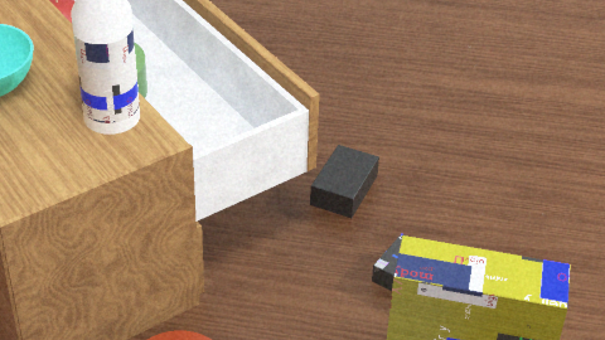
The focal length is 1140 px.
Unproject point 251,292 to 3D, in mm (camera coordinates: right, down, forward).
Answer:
(-60, 145, 1347)

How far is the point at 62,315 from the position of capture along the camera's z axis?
1.20 m

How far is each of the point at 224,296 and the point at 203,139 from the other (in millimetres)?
189

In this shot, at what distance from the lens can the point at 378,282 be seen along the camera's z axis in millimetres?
1360

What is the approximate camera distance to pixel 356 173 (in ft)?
4.79

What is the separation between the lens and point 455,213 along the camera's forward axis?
4.793 feet

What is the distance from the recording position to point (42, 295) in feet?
3.81

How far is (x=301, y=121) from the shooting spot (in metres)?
1.27

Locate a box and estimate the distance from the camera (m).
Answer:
(472, 336), 1.119 m

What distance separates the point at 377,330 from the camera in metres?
1.31

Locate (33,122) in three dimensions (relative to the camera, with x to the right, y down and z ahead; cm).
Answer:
(-28.6, -5.0, 119.6)

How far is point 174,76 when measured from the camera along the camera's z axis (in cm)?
145.5
